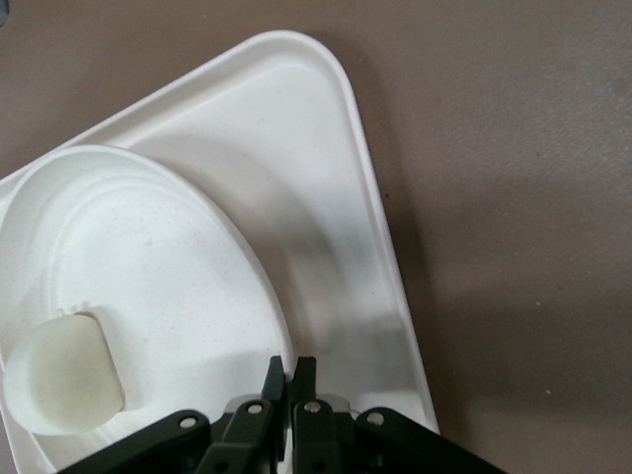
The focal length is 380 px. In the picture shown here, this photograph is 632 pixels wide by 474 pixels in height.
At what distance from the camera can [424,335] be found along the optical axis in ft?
0.49

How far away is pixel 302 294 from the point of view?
16.8 cm

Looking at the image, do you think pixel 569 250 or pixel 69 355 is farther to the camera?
pixel 69 355

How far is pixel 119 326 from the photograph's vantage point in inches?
8.25

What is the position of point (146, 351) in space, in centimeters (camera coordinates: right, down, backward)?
(-9.2, 6.1, -20.4)

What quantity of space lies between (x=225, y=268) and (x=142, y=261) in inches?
2.00

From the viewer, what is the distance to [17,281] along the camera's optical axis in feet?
0.70

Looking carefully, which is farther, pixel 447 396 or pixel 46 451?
pixel 46 451

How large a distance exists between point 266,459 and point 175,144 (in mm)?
145

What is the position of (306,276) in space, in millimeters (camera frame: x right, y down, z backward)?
(-5, 16, -166)

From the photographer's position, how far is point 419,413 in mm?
153

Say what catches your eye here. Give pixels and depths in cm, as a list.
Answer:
- bun [64,374]: 19.2 cm
- plate [148,256]: 19.1 cm

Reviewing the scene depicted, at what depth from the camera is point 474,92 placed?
129 mm

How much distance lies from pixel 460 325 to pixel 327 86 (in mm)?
105

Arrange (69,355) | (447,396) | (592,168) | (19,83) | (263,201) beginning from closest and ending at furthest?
(592,168) → (447,396) → (263,201) → (69,355) → (19,83)

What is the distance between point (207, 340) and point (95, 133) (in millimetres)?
120

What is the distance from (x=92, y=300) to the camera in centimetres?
21.4

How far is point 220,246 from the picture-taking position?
0.17m
